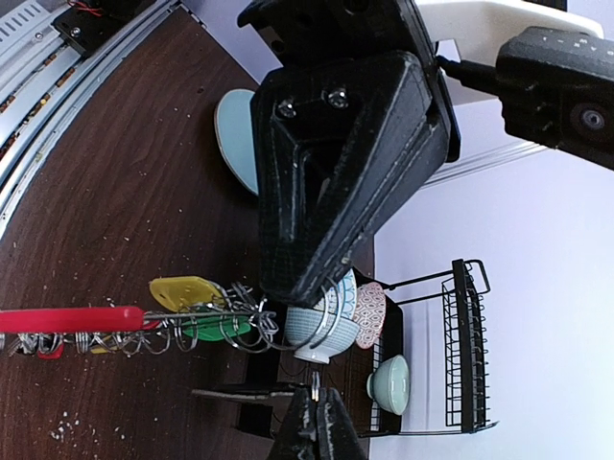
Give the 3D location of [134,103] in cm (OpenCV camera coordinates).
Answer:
(-21.5, -15.1, 33.7)

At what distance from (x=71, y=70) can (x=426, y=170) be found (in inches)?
14.90

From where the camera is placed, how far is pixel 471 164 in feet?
2.561

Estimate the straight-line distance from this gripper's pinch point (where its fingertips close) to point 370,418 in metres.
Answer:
0.606

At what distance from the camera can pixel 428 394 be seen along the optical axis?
23.11 inches

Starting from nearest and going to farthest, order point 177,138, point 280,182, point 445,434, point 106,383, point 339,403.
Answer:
point 339,403
point 280,182
point 106,383
point 177,138
point 445,434

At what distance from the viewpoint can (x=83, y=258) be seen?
9.96 inches

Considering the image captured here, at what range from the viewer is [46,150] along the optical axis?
0.235 metres

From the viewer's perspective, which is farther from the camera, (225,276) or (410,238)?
(410,238)

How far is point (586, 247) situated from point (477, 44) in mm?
691

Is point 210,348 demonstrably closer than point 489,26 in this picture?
No

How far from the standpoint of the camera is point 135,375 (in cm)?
26.2

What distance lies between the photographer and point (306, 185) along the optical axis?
0.118 m

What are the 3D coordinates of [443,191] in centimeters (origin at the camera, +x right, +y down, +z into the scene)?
(35.1, -9.4, 81.4)

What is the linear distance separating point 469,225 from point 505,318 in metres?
0.246

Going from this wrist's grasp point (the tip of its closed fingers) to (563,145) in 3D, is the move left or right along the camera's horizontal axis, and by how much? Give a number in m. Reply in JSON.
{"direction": "right", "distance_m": 0.079}

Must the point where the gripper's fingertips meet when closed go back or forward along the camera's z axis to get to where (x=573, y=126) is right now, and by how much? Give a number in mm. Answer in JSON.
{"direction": "back", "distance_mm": 20}

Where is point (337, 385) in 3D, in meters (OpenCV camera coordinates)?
(0.044, 0.272, 0.509)

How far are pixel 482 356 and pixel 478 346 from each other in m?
0.021

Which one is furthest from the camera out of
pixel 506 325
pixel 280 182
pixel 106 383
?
pixel 506 325

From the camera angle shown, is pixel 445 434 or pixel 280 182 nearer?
pixel 280 182

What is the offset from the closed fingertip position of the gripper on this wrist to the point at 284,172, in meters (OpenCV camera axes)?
(-0.010, -0.072, 0.013)

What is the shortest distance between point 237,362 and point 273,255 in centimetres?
33.6

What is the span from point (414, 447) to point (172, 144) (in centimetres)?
69.1

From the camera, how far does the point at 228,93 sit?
0.460 meters

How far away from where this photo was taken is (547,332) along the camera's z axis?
50.2cm

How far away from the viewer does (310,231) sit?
88 mm
